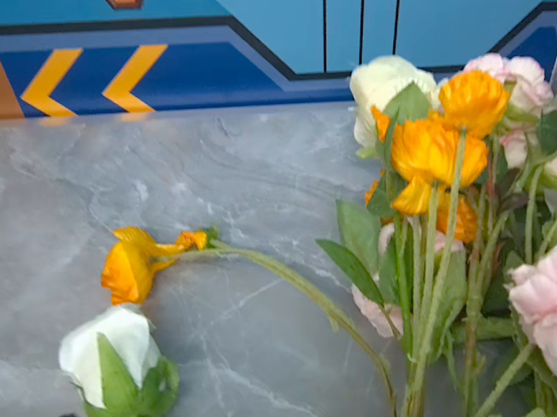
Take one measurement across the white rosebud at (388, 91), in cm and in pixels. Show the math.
Actual size ≈ 5.7 cm
Edge pixels: (355, 113), (422, 70)
Apparent size = √((422 - 355)² + (113 - 70)²) = 80 px
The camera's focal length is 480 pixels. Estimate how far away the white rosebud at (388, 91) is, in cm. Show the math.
Depth = focal length · actual size / apparent size = 480 · 5.7 / 80 = 34.2 cm
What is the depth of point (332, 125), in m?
0.468
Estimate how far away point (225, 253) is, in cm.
33.1
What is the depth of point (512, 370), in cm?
23.0
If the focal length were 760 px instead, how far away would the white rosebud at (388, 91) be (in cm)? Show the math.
Depth = focal length · actual size / apparent size = 760 · 5.7 / 80 = 54.1 cm
